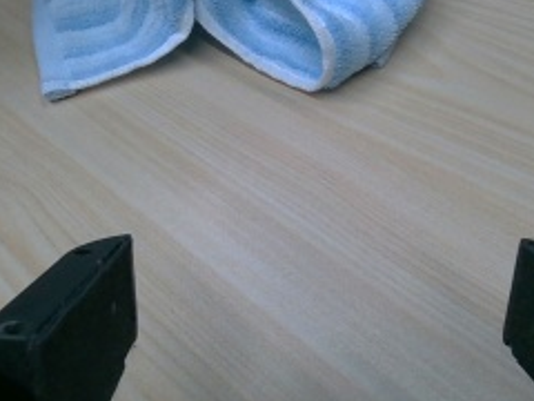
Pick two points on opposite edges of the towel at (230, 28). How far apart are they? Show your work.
Actual span: about 16.9 cm
Edge pixels: (34, 28), (401, 28)
Span in the image = 401 - 34 = 367 px
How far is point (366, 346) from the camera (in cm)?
13.7
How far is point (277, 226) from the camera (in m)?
0.164
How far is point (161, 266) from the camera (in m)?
0.157
